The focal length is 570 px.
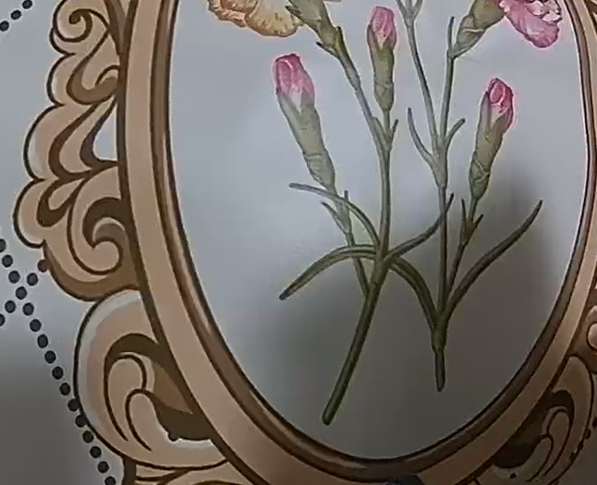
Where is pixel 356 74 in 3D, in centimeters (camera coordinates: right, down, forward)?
(3.6, -9.5, 31.3)

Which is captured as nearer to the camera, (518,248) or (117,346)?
(117,346)

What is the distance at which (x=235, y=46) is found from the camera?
0.984ft

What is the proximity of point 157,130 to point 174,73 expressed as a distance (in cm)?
3.4

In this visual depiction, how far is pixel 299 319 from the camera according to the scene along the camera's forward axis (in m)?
0.295

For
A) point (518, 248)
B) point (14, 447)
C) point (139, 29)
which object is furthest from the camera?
point (518, 248)

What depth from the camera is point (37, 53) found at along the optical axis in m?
0.275

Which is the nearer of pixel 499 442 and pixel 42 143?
pixel 42 143

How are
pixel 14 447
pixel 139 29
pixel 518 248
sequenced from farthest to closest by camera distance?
pixel 518 248, pixel 139 29, pixel 14 447

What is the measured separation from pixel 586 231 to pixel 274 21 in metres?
0.233

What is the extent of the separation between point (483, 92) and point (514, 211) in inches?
2.85

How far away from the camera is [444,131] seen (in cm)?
32.1

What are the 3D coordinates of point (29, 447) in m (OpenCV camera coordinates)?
(-0.138, 0.107, 0.257)

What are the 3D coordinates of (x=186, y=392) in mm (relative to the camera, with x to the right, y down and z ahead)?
(-56, 77, 279)

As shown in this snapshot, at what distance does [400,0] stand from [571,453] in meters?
0.301

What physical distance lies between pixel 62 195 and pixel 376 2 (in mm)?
216

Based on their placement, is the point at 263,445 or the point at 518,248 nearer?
the point at 263,445

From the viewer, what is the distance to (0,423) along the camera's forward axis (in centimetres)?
25.5

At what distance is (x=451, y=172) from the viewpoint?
1.050 feet

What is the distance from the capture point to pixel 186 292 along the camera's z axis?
0.283 meters

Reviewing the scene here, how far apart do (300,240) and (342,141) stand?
0.197 feet

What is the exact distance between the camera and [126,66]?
286 millimetres

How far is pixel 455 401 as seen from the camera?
1.020ft
